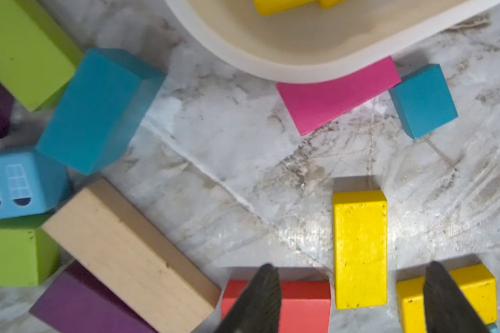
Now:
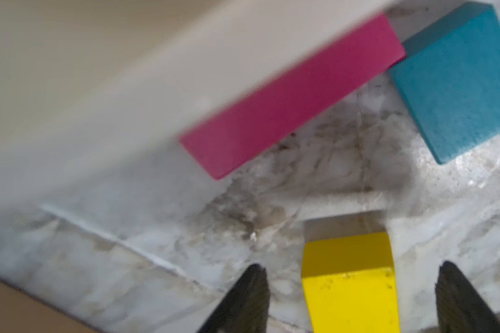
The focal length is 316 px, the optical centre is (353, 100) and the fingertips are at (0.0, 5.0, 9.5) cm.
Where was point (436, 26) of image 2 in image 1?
[415, 72]
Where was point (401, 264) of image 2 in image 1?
[390, 213]
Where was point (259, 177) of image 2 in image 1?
[313, 147]
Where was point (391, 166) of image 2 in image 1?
[387, 147]
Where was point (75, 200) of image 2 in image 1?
[203, 150]
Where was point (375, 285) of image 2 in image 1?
[375, 213]
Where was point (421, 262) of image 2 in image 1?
[400, 214]
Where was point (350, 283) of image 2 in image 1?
[362, 210]
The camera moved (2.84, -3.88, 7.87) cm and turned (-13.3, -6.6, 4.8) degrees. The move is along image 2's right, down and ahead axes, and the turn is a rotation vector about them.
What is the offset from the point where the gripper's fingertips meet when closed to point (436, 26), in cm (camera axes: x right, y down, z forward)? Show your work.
Match in image 1: (415, 72)
Lens distortion: small
With the camera's turn undone = (415, 72) rotated by (13.3, 6.6, -4.8) degrees = (452, -14)
Shift in y = -14 − 26 = -40 px
Pixels from centre = -14 − 100 = -114 px
Depth = (focal length × move down − pixels from centre × move ahead) ÷ shift = (316 × (-3.88) − (-114) × 7.87) ÷ (-40) = (-1226.08 − (-897.18)) ÷ (-40) = -328.9 ÷ (-40) = 8.2 cm
Right of the camera = (x − centre x) × depth ÷ focal length = (436 − 353) × 8.2 ÷ 316 = 2.2 cm
Down from the camera = (y − centre y) × depth ÷ focal length = (26 − 100) × 8.2 ÷ 316 = -1.9 cm
From the fingertips = (right, down, depth) − fingertips = (2.2, -1.9, 8.2) − (0.0, 5.0, 9.5) = (2.2, -6.9, -1.3) cm
Is that point where the fingertips would close? no
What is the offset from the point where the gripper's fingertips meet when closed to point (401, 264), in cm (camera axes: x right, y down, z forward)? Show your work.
Match in image 1: (390, 213)
Lens distortion: small
With the camera's turn undone = (390, 213) rotated by (13.3, 6.6, -4.8) degrees = (431, 132)
Shift in y = 132 − 264 = -132 px
Pixels from centre = 132 − 100 = 32 px
Depth = (focal length × move down − pixels from centre × move ahead) ÷ shift = (316 × (-3.88) − 32 × 7.87) ÷ (-132) = (-1226.08 − 251.84) ÷ (-132) = -1477.92 ÷ (-132) = 11.2 cm
Right of the camera ≈ 1.7 cm
Down from the camera ≈ 5.4 cm
From the fingertips = (right, down, depth) − fingertips = (1.7, 5.4, 11.2) − (0.0, 5.0, 9.5) = (1.7, 0.4, 1.7) cm
Is that point where the fingertips would close? maybe
